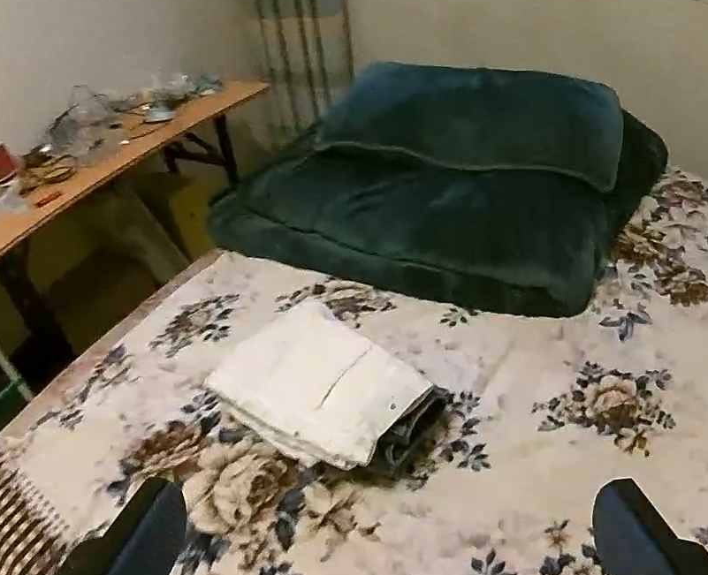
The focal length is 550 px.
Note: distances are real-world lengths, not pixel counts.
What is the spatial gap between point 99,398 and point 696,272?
1374mm

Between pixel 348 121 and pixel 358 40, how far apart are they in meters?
1.077

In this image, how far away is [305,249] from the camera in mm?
1283

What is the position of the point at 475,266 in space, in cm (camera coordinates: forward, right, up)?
(109.3, 24.7, 4.5)

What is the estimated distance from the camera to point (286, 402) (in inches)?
31.65

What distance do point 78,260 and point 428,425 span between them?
5.861 feet

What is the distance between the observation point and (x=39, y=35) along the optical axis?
159.2cm

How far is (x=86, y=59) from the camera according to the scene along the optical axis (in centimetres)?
178.0

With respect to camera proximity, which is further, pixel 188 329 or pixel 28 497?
pixel 188 329

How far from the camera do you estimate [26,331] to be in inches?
74.87

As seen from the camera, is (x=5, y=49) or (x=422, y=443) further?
(x=5, y=49)

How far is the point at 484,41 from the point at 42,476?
1.937 meters

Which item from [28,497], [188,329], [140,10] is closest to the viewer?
[28,497]

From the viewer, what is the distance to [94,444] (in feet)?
3.143

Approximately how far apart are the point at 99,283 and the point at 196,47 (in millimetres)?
1089

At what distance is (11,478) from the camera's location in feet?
3.009

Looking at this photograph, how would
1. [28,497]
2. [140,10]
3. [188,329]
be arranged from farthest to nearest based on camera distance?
[140,10], [188,329], [28,497]

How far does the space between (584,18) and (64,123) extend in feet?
6.006

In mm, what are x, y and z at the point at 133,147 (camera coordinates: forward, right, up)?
(1592, -705, 454)

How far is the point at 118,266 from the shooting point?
2.004 meters

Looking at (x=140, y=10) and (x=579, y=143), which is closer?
(x=579, y=143)

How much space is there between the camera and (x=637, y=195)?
126.9cm

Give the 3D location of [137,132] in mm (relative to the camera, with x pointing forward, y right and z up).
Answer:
(1662, -723, 523)
